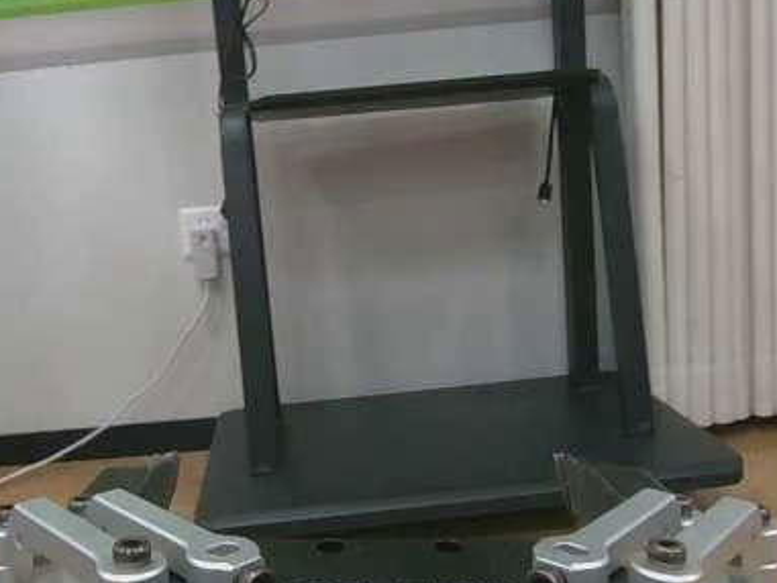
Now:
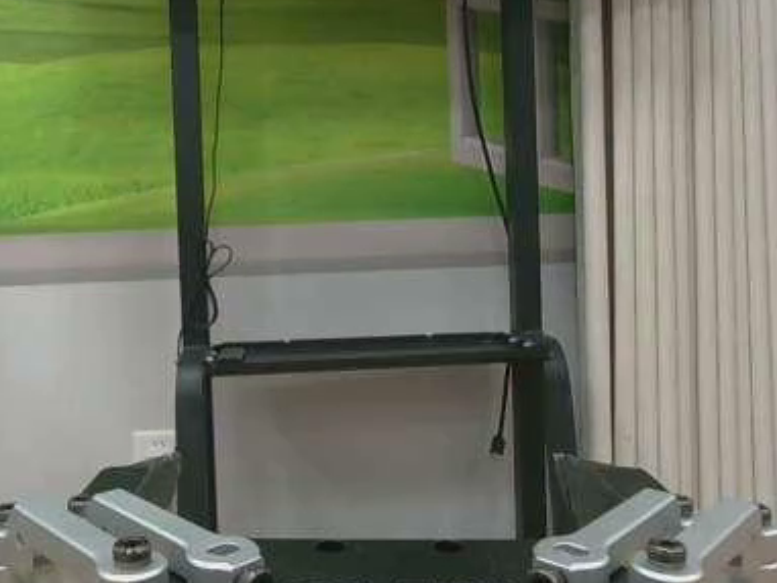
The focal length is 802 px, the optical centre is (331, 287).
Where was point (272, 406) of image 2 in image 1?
[315, 177]
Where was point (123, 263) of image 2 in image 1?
[156, 38]
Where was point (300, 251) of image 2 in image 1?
[335, 15]
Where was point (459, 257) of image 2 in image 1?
[499, 13]
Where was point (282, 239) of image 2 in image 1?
[316, 3]
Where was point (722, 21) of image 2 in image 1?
out of view
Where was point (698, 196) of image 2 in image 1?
out of view
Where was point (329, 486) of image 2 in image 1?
[376, 254]
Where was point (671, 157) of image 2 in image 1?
out of view
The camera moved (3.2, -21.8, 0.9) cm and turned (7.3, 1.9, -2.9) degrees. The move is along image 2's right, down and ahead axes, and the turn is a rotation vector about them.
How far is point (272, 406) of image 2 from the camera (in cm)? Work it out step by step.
Same point in image 1: (315, 177)
Lens distortion: small
With the camera's turn undone = (315, 177) rotated by (-7.3, -1.9, 2.9) degrees = (292, 278)
Disparity in y = 278 - 406 = -128 px
Pixels from centre = 278 - 287 = -9 px
Depth = (focal length · move down - pixels from centre · move ahead) / disparity = (802 · (-21.8) - (-9) · 0.9) / (-128) = (-17483.6 - (-8.1)) / (-128) = -17475.5 / (-128) = 136.5 cm
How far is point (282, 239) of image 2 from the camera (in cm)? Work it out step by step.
Same point in image 1: (316, 3)
Lens distortion: small
With the camera's turn undone = (316, 3) rotated by (-7.3, -1.9, 2.9) degrees = (302, 112)
Disparity in y = 112 - 239 = -127 px
Pixels from centre = 112 - 287 = -175 px
Depth = (focal length · move down - pixels from centre · move ahead) / disparity = (802 · (-21.8) - (-175) · 0.9) / (-127) = (-17483.6 - (-157.5)) / (-127) = -17326.1 / (-127) = 136.4 cm
